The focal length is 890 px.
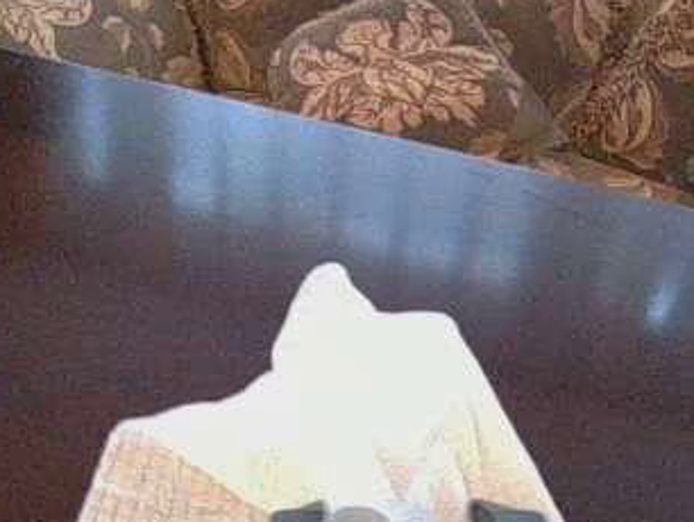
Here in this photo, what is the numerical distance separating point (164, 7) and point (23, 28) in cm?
27.4

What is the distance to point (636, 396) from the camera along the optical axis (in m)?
0.281

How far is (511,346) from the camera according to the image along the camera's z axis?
298 mm

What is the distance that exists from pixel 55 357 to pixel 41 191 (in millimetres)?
107

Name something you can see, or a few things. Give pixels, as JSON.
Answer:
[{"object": "tissue", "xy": [329, 423]}]

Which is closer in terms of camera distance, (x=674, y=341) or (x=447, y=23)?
(x=674, y=341)

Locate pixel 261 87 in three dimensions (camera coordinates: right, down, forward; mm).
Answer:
(-136, -276, 1449)

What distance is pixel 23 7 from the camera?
4.003 ft

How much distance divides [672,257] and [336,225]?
0.136 metres

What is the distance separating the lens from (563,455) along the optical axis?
25.5 centimetres

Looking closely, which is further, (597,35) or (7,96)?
(597,35)

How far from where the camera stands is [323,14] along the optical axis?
4.537 ft

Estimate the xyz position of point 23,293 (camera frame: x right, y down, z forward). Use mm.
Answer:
(-109, 11, 300)

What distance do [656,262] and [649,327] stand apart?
0.048 m

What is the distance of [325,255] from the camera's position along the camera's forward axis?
1.106 feet

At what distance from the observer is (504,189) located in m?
0.395

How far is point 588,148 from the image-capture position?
1.347 metres

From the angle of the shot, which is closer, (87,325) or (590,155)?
(87,325)
